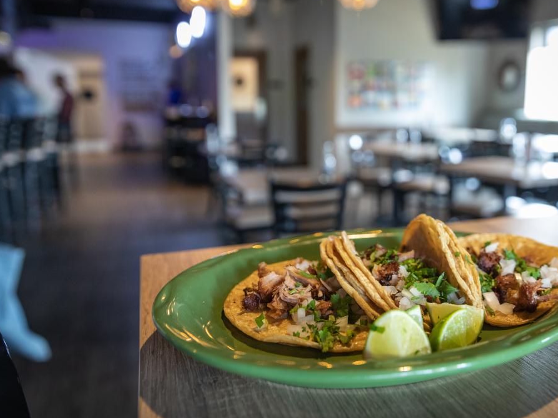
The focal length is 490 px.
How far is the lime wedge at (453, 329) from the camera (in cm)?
63.1
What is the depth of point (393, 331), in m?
0.58
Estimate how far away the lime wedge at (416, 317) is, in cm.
63.0
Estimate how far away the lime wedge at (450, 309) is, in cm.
67.1
